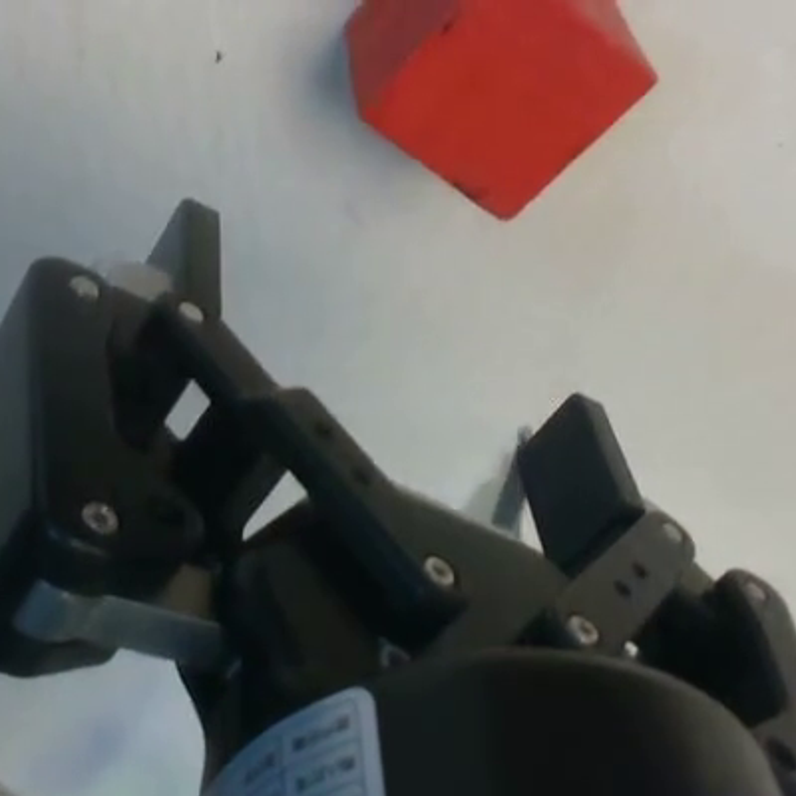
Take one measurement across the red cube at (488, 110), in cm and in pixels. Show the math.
Physical size ≈ 6.1 cm
Edges: (357, 110), (627, 110)
Size in pixels = 627 − 357 = 270 px
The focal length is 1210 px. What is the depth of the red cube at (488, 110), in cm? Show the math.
Distance = focal length × physical size ÷ size in pixels = 1210 × 6.1 ÷ 270 = 27.3 cm
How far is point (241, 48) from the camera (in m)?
0.323
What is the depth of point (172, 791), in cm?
54.3
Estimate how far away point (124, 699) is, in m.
0.517
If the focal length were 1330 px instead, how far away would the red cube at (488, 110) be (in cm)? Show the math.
Distance = focal length × physical size ÷ size in pixels = 1330 × 6.1 ÷ 270 = 30.0 cm
